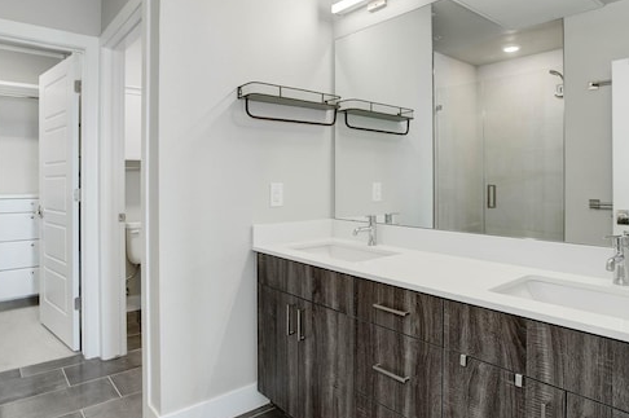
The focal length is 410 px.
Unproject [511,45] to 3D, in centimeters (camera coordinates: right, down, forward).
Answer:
(84, -70, 174)

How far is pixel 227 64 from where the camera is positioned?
2084mm

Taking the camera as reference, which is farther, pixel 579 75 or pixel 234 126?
pixel 234 126

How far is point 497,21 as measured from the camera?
1.77 m

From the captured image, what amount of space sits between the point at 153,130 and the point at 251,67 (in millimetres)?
623

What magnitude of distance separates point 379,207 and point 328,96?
0.75 m

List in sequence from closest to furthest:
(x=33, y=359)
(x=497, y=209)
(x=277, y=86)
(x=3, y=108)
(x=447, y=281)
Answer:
(x=447, y=281) < (x=497, y=209) < (x=277, y=86) < (x=33, y=359) < (x=3, y=108)

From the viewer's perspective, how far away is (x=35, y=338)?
3.24 m

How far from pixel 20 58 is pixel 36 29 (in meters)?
2.03

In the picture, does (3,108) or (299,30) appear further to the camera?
(3,108)

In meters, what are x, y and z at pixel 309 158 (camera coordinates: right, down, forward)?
(-0.03, -0.30, 2.44)

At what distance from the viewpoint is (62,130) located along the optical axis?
292cm

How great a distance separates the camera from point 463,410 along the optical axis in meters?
1.28

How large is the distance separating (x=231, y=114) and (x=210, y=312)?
1006 mm

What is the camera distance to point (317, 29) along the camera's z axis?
2484 mm

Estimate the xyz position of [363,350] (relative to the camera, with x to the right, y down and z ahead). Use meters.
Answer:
(0.19, 0.55, 1.62)

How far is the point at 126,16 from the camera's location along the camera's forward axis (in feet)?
7.35

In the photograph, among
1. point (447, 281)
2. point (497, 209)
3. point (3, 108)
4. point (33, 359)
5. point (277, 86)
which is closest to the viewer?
point (447, 281)

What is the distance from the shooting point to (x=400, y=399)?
148 centimetres

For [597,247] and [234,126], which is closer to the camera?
[597,247]

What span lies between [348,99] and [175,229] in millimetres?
1267

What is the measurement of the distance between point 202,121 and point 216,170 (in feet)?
0.82

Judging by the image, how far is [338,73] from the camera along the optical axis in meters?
2.52
